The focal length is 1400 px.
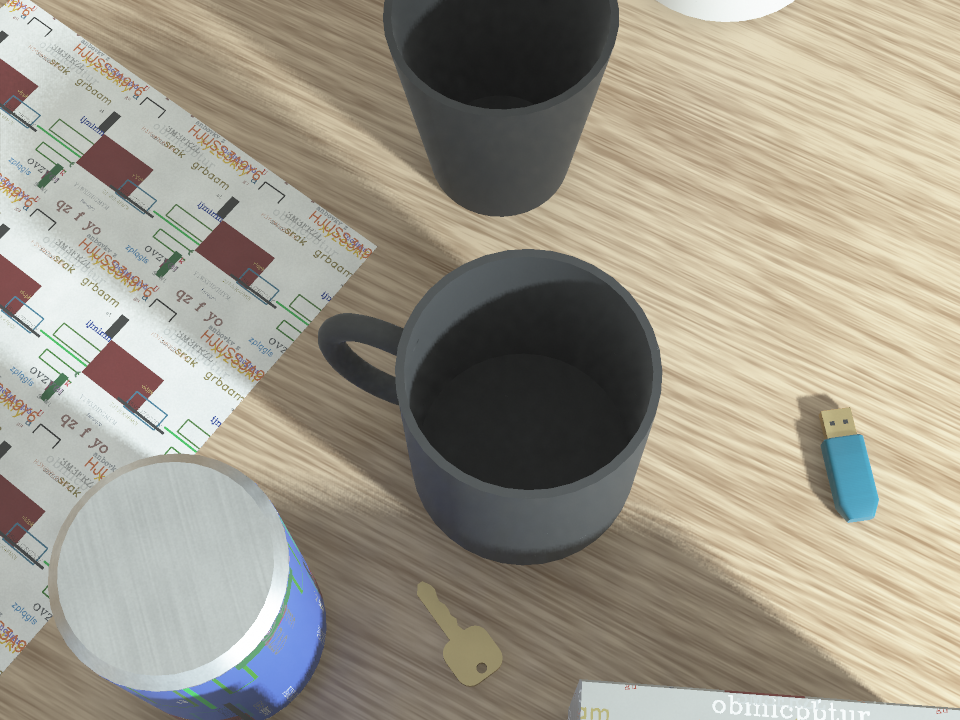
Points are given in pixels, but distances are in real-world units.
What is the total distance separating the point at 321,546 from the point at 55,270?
16.5cm

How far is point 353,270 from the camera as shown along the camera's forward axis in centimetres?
58.0

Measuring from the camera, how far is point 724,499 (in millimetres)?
544

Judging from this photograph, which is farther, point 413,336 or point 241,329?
point 241,329

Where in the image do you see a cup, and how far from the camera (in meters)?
[500,75], 0.594 meters

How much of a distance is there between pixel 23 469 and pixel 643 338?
253mm

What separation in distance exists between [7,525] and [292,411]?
0.118 metres

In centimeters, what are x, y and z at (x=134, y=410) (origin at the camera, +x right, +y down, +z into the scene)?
(-13.8, 2.0, 55.9)

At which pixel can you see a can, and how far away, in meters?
(187, 590), 0.422 meters

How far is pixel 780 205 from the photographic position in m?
0.590

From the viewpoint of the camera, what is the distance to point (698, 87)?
24.04 inches

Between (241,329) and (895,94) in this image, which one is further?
(895,94)

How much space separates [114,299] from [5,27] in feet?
0.481

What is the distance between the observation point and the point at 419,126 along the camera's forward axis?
0.540 meters

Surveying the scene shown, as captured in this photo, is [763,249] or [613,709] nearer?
[613,709]

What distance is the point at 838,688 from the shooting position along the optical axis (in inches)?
20.37

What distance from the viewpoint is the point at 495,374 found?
0.559 m

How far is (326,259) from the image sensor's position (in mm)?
582

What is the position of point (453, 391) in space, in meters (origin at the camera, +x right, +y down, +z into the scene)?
(-0.011, 0.013, 0.557)
